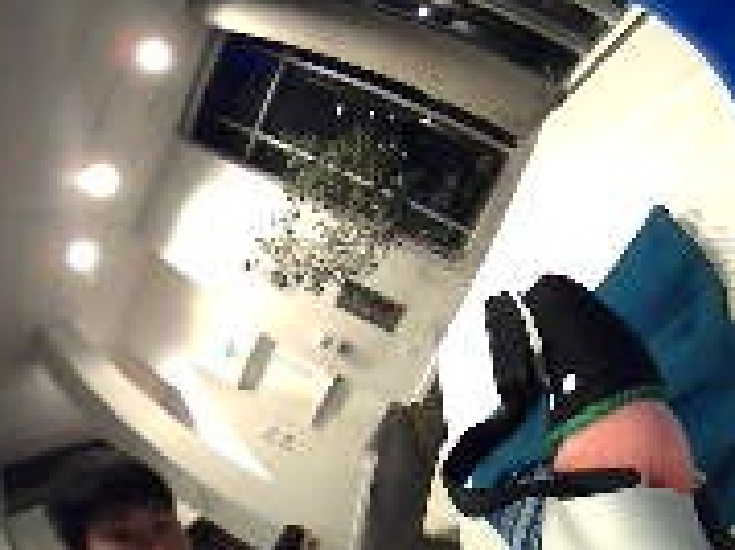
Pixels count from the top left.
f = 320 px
Input: Which of point (371, 43) or point (227, 375) is the shorter distance from the camera? Reply in plain English.
Output: Comparing how far point (371, 43) and point (227, 375) are from the camera, the nearer is point (371, 43).
Input: How far away from the viewer does point (445, 63) sit? A rough figure will do. Reply in plain English.
Output: From where the picture was taken, point (445, 63) is about 2.2 m away.
Input: Pick the nearer of point (363, 14) and point (178, 301). Reply in plain English.
Output: Comparing point (363, 14) and point (178, 301), the smaller distance from the camera belongs to point (363, 14).
Input: Find the depth of point (326, 10). A rough figure will do. Reply in plain English.
Output: In camera coordinates, point (326, 10) has a depth of 2.2 m.
Input: Distance of point (326, 10) relative to point (445, 63)? A rough figure will do. Reply in plain English.
Output: As the crow flies, point (445, 63) to point (326, 10) is 1.2 m.
